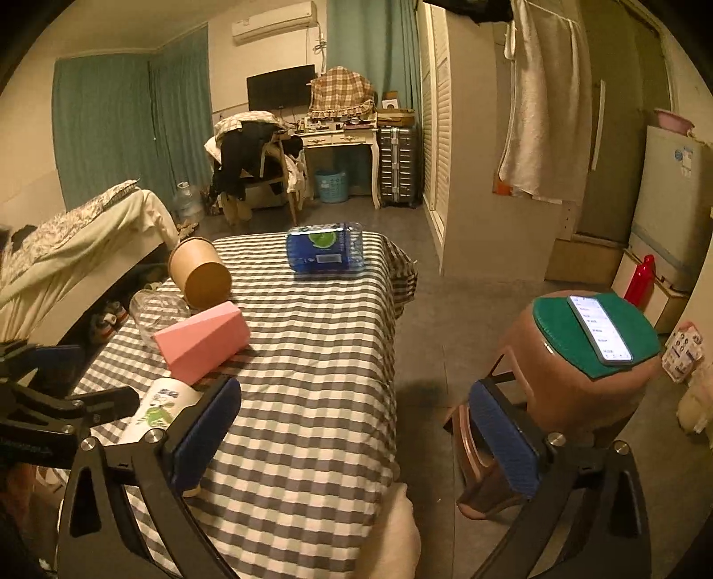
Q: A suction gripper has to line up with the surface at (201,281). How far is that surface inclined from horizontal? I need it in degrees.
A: 86°
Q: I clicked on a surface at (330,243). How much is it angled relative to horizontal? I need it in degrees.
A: 59°
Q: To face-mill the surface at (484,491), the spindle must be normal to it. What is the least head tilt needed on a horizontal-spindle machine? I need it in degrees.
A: 7°
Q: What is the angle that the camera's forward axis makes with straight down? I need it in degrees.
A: 57°
